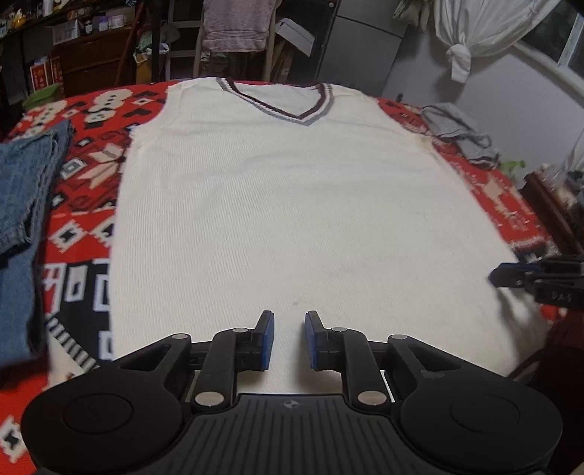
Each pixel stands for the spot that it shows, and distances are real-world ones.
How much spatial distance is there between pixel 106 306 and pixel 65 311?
3.6 cm

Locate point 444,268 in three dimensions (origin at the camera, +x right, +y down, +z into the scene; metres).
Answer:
(0.146, 0.028, 0.235)

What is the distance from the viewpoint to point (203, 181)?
0.24 meters

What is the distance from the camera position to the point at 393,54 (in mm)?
1454

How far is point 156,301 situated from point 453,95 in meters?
1.72

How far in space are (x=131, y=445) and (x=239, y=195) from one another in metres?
0.21

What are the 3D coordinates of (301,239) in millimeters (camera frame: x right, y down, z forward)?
(8, 2, 218)

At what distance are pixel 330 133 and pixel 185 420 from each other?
0.36 m

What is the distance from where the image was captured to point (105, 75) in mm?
1137

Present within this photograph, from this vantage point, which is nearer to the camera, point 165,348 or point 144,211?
point 165,348

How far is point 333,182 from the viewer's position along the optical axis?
0.906 ft

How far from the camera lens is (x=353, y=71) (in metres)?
1.52

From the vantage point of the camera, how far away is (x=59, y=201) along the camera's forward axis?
19.7cm

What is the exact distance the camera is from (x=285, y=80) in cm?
159.4

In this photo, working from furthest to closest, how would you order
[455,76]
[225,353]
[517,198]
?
[455,76] > [517,198] > [225,353]

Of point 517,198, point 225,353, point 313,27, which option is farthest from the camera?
point 313,27

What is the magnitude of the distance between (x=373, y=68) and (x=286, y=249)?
1823mm

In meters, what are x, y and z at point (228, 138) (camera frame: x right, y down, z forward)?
(-0.071, -0.112, 0.292)

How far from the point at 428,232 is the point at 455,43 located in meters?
1.49

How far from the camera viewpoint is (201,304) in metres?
0.17

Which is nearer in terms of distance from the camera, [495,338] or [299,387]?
[299,387]

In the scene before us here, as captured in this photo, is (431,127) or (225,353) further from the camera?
(431,127)

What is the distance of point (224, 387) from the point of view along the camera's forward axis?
62mm
